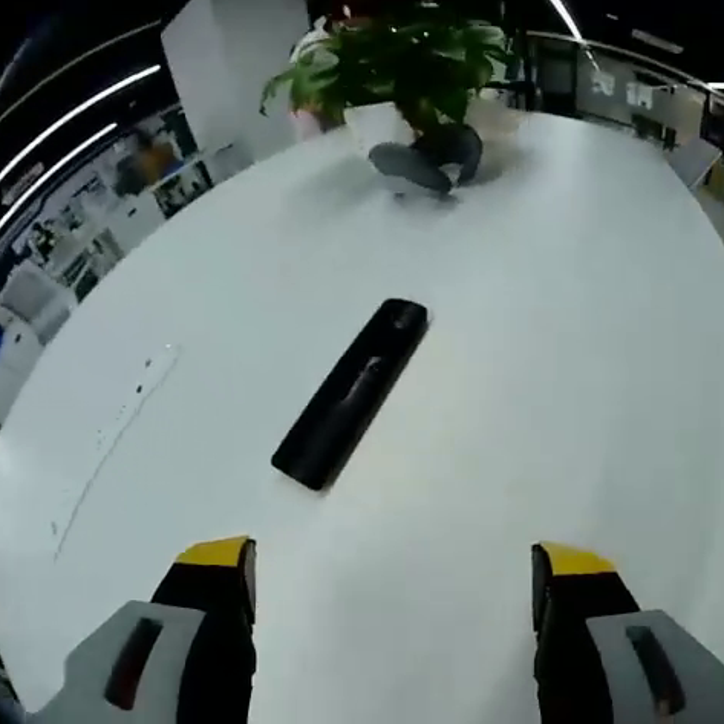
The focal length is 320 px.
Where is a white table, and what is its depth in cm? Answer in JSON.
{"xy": [565, 342], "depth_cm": 21.7}
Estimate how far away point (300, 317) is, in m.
0.270
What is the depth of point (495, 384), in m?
0.206
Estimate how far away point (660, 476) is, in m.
0.148
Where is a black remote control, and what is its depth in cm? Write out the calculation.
Position in the image: (351, 394)
Endpoints: (329, 373), (380, 407)
Apparent size = √((380 − 329)² + (407 − 373)²) = 61 px
Physical size ≈ 4.2 cm
Depth = focal length × physical size ÷ apparent size = 320 × 4.2 ÷ 61 = 22.0 cm
